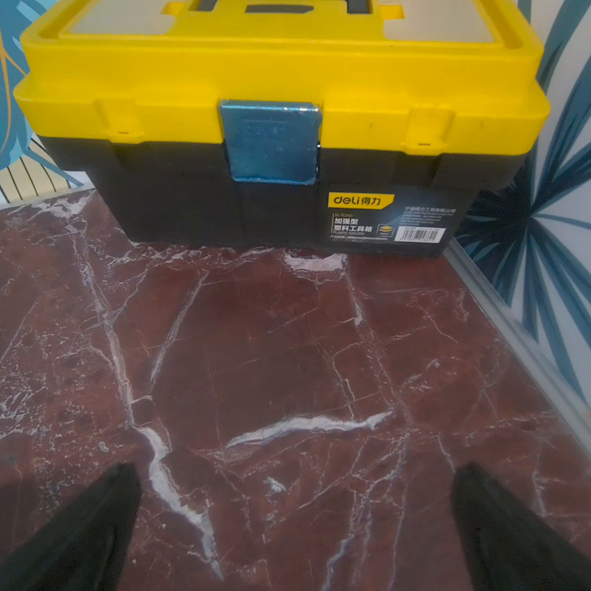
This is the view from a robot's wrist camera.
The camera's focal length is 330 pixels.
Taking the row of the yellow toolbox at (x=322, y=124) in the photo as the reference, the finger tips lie below it.
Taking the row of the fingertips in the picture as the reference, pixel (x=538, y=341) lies above it.
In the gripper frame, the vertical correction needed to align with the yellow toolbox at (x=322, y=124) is 81 mm up.
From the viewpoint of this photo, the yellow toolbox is 218 mm away.
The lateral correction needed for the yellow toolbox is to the right.
